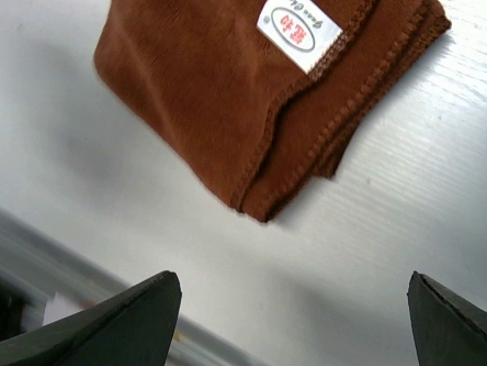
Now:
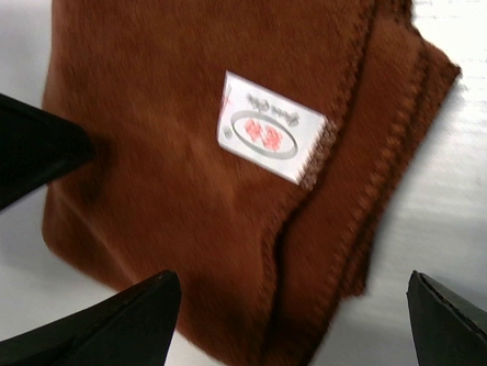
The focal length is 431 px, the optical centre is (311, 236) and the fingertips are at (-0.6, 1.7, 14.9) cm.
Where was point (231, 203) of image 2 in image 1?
[253, 76]
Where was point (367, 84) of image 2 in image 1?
[379, 13]
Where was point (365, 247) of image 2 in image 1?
[342, 138]
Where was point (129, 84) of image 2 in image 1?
out of view
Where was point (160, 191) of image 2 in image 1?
[201, 50]
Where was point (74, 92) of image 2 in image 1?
out of view
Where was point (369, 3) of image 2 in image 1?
out of view
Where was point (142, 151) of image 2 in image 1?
[195, 13]
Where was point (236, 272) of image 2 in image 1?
[243, 129]
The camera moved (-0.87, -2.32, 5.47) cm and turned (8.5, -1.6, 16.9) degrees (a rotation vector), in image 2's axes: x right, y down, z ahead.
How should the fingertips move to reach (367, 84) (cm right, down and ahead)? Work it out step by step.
Match in image 1: (379, 13)
Lens distortion: small
With the camera's turn undone = (379, 13) rotated by (-8.5, 1.6, -16.9) degrees = (332, 77)
Disparity in x = 332 − 367 = -35 px
Pixels from centre = 332 − 311 = 21 px
Depth = (focal length × move right − pixels from centre × move ahead) / disparity = (431 × (-0.87) − 21 × 5.47) / (-35) = (-374.97 − 114.87) / (-35) = -489.84 / (-35) = 14.0 cm
Right of the camera = (x − centre x) × depth / focal length = (367 − 311) × 14.0 / 431 = 1.8 cm
Down from the camera = (y − centre y) × depth / focal length = (84 − 236) × 14.0 / 431 = -4.9 cm
Offset = (right, down, depth) − fingertips = (1.8, -4.9, 14.0) − (-0.6, 1.7, 14.9) = (2.4, -6.6, -0.9) cm
Is that point where the fingertips would close? no
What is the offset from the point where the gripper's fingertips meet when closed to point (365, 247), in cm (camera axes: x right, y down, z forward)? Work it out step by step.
Match in image 1: (342, 138)
Lens distortion: small
With the camera's turn undone = (342, 138) rotated by (-8.5, 1.6, -16.9) degrees = (333, 196)
Disparity in y = 196 − 247 = -51 px
Pixels from centre = 196 − 236 = -40 px
Depth = (focal length × move down − pixels from centre × move ahead) / disparity = (431 × (-2.32) − (-40) × 5.47) / (-51) = (-999.92 − (-218.8)) / (-51) = -781.12 / (-51) = 15.3 cm
Right of the camera = (x − centre x) × depth / focal length = (365 − 311) × 15.3 / 431 = 1.9 cm
Down from the camera = (y − centre y) × depth / focal length = (247 − 236) × 15.3 / 431 = 0.4 cm
Offset = (right, down, depth) − fingertips = (1.9, 0.4, 15.3) − (-0.6, 1.7, 14.9) = (2.5, -1.3, 0.4) cm
Is that point where the fingertips would close? maybe
